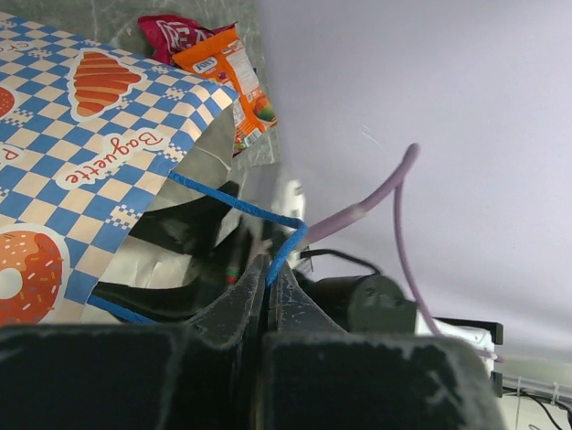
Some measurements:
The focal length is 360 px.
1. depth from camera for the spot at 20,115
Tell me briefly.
Estimated at 8 inches.
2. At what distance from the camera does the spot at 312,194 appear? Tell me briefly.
The camera is 35 inches from the spot at 312,194.
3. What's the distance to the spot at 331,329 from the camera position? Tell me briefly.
It's roughly 3 inches from the lens.
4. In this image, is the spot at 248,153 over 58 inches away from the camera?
No
